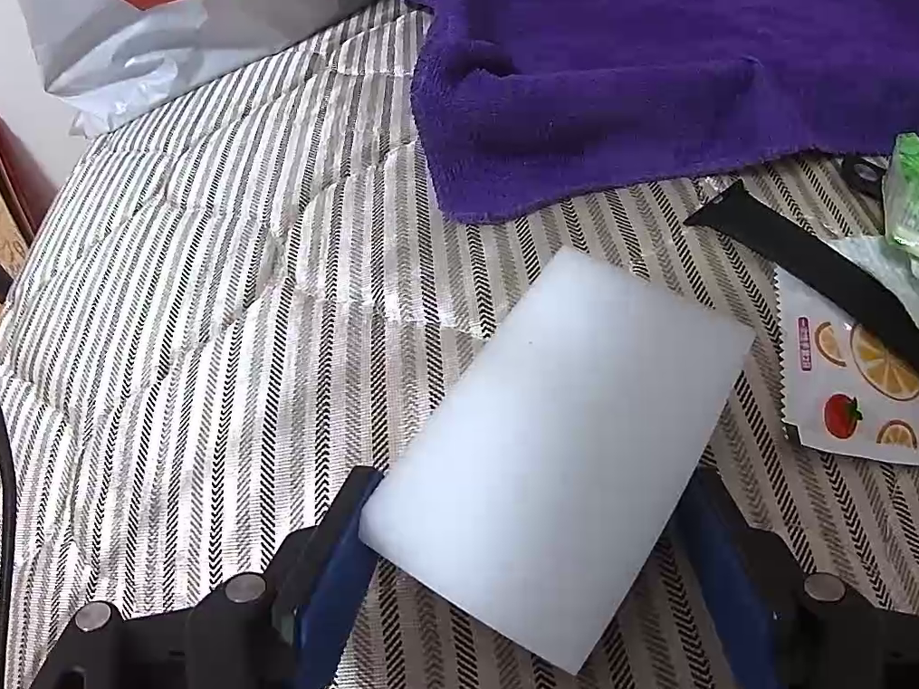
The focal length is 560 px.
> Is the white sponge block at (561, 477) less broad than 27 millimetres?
No
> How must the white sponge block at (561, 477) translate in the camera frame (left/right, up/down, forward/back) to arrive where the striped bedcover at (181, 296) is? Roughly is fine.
131 millimetres left / 37 millimetres up / 81 millimetres forward
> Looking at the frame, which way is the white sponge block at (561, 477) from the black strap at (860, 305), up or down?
Down
